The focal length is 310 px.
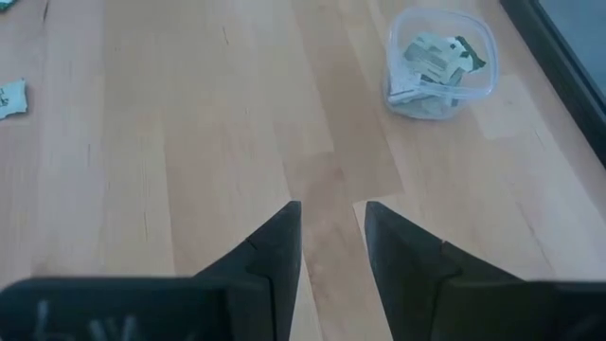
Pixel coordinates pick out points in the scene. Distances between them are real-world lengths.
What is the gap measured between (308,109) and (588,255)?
10.23 inches

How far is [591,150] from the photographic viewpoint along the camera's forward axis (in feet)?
0.932

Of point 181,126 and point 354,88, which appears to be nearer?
point 181,126

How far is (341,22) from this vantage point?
1.042 ft

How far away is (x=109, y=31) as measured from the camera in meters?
0.290

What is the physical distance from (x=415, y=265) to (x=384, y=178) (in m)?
0.195

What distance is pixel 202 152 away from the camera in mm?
253

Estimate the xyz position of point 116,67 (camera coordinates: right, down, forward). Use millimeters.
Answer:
(-168, -94, 276)

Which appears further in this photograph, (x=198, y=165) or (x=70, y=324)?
(x=198, y=165)

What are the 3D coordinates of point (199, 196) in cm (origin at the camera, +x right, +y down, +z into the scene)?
(-8.0, 2.0, 23.9)

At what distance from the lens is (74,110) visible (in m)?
0.258

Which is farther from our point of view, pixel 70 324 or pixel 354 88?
pixel 354 88

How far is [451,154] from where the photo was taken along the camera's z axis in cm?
27.0

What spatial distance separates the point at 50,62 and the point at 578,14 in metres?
0.545

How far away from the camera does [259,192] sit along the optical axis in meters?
0.244

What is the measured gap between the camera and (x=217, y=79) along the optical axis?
0.280 metres

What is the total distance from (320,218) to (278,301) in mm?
178

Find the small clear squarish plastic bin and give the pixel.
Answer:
(440, 64)
